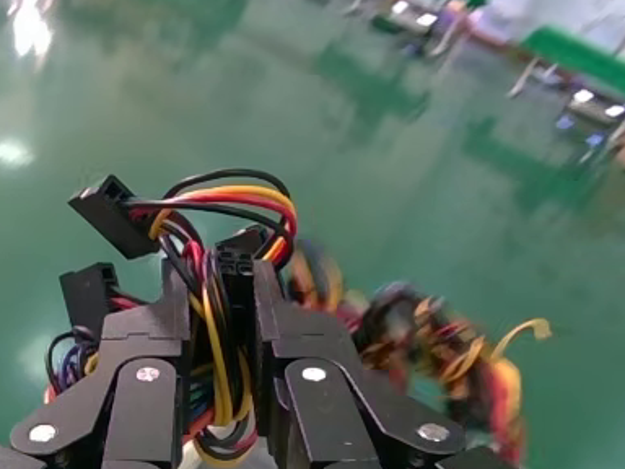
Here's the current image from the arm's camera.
Prompt: Which is more close to camera, the point at x=34, y=59 or the point at x=301, y=98? Reply in plain English.
Response: Looks like the point at x=34, y=59.

Prompt: is the point at x=500, y=223 more distant from the lens than the point at x=124, y=145
True or false?
Response: True

Prompt: Tell me if the point at x=419, y=147 is beyond 3 m from the camera. True or false?
Response: True

Prompt: How far off is the point at x=124, y=145 from the point at x=419, y=147 in m? Reply in plain English.
Response: Approximately 1.92 m.

Prompt: How far would I have to move to get from the point at x=500, y=223 to the point at x=34, y=59 in a straight line in m? Reply in plain English.
Response: Roughly 2.32 m in a straight line.

